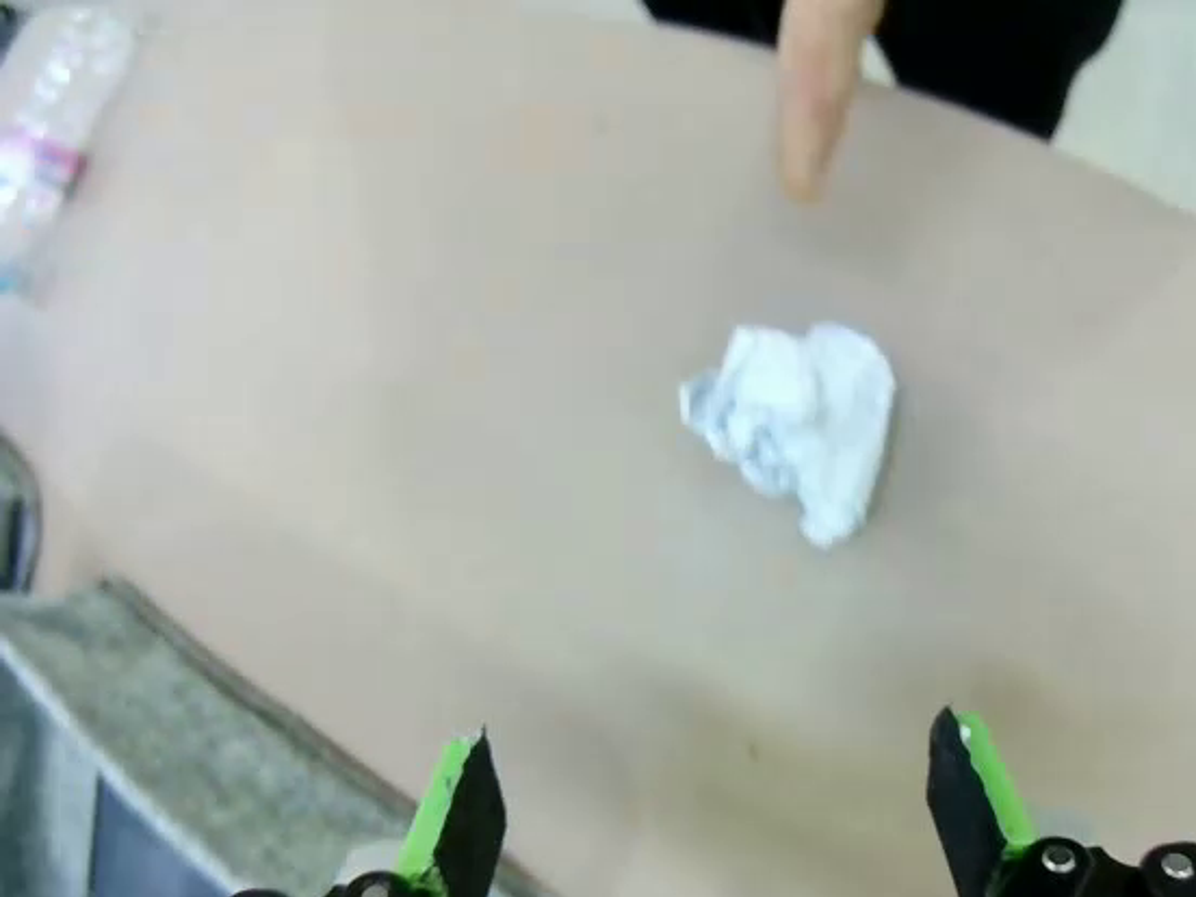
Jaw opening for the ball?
Just about 2.1 inches.
